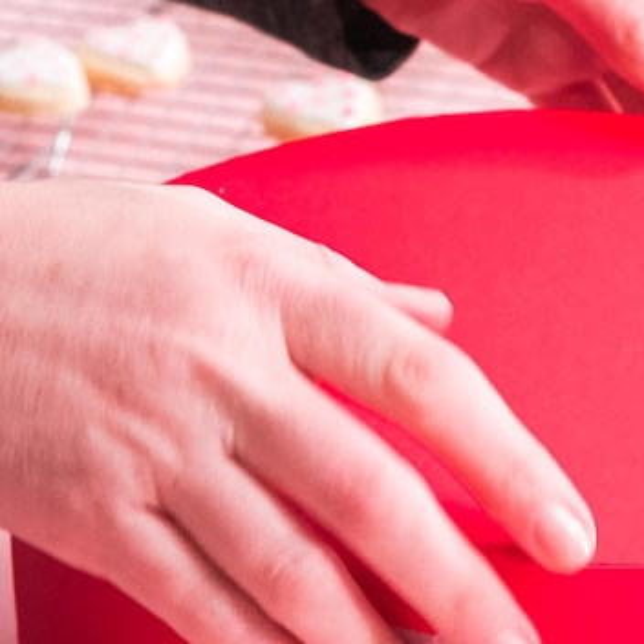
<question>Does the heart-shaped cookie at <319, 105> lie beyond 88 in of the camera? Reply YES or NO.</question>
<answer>NO</answer>
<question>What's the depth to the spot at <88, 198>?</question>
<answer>Approximately 56.1 cm</answer>
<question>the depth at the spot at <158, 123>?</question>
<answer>Approximately 93.7 cm</answer>
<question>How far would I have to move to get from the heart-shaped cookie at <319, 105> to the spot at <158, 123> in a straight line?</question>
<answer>Approximately 6.7 cm</answer>
